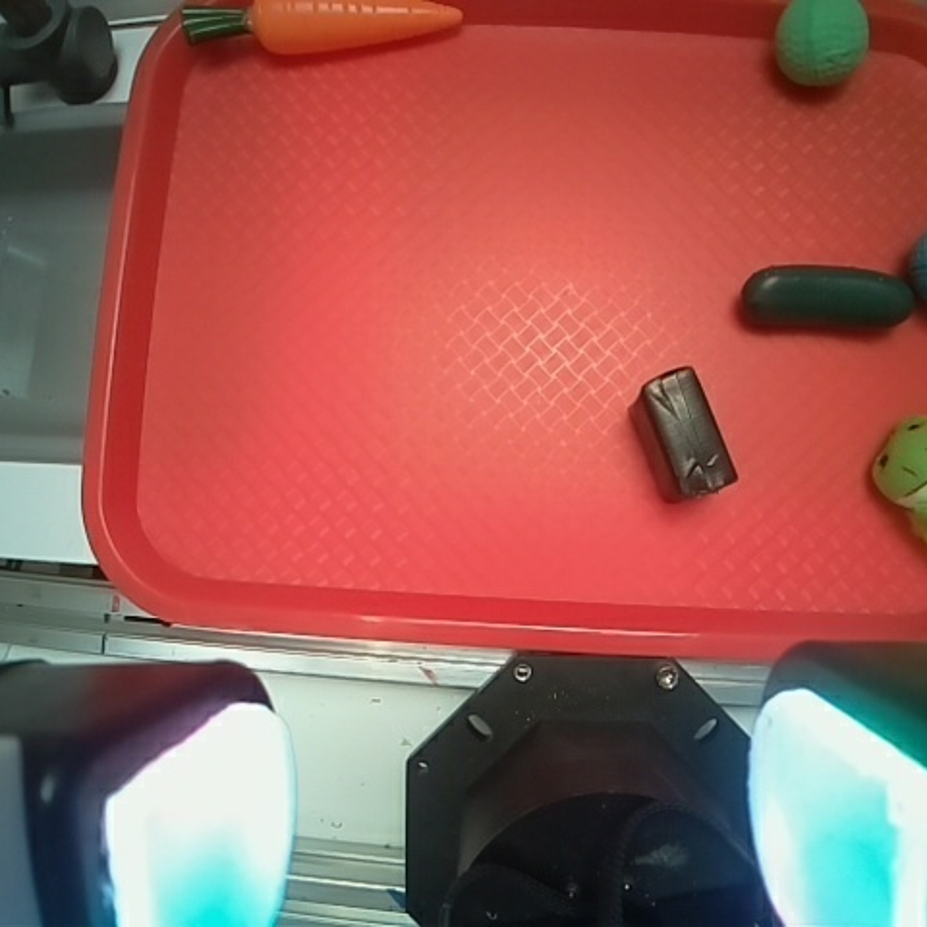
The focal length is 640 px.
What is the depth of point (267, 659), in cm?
27.1
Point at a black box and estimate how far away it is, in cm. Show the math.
Pixel: (686, 431)
Opposite edges: (656, 377), (704, 496)
Size in the image = sqrt((704 - 656)^2 + (496 - 377)^2) = 128 px
True size: about 4.6 cm
Distance from the camera = focal length * true size / size in the image = 640 * 4.6 / 128 = 23.0 cm
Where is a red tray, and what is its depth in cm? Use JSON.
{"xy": [396, 599], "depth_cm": 26.9}
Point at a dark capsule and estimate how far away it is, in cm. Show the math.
Pixel: (829, 296)
Opposite edges: (742, 297), (914, 297)
Size in the image = 914 - 742 = 172 px
True size: about 7.1 cm
Distance from the camera = focal length * true size / size in the image = 640 * 7.1 / 172 = 26.4 cm
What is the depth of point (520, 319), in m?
0.276
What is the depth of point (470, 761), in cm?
24.6
